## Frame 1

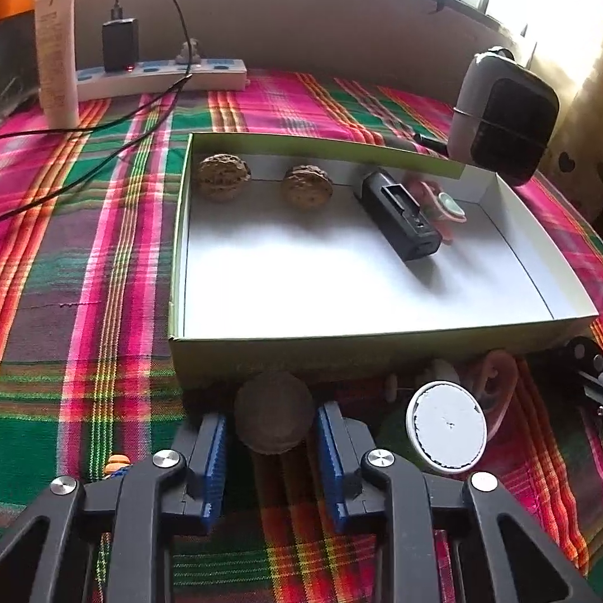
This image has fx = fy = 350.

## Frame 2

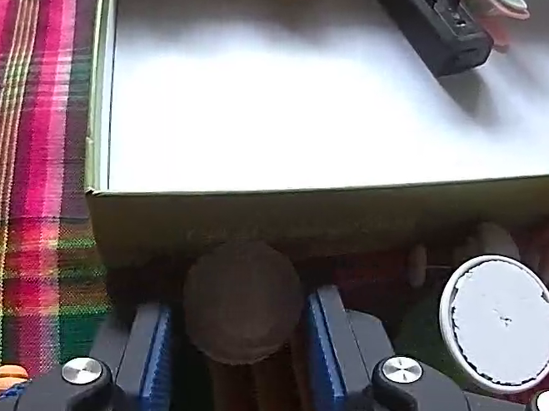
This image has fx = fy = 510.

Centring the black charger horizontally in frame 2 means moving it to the left.
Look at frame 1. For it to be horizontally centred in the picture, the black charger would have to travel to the left.
